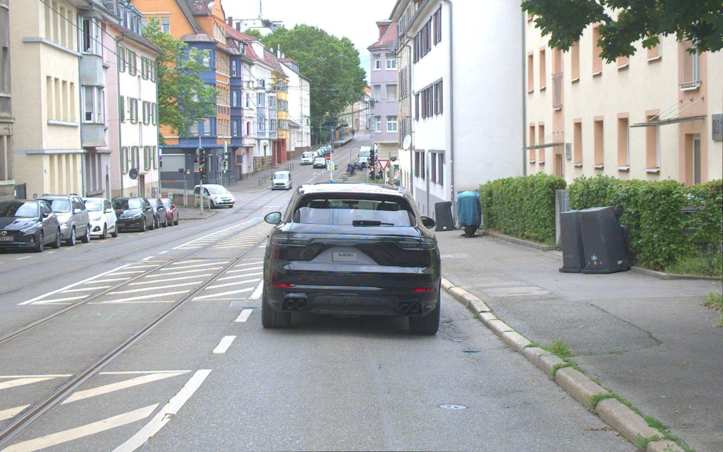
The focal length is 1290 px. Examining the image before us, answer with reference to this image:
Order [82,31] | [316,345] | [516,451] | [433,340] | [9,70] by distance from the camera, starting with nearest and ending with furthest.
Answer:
[516,451] → [316,345] → [433,340] → [9,70] → [82,31]

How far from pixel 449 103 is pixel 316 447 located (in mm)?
46254

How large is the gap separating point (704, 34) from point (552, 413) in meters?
4.68

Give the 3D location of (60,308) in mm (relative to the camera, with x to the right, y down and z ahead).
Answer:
(-3966, 1146, 17154)

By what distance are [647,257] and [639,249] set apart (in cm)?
35

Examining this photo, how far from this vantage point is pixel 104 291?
64.4 ft

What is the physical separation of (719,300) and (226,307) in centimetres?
611

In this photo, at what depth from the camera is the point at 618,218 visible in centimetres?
2015

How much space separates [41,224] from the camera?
35302 mm

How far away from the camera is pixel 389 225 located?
1327 centimetres

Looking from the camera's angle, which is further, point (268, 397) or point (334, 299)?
point (334, 299)

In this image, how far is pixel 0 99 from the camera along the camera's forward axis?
45989 mm

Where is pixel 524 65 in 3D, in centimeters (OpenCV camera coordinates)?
(639, -598, 4990)

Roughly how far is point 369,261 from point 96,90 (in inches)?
2019

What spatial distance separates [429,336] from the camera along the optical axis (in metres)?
14.0

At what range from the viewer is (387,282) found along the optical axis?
13.3 metres

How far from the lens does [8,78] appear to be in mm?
46974

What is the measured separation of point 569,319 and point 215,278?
9309 millimetres

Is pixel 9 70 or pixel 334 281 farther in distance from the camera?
pixel 9 70

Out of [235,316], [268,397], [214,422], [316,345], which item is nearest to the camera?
[214,422]

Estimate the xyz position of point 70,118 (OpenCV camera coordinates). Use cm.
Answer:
(-1261, -448, 5638)

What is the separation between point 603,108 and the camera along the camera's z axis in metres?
36.9

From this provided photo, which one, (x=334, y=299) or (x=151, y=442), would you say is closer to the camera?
(x=151, y=442)
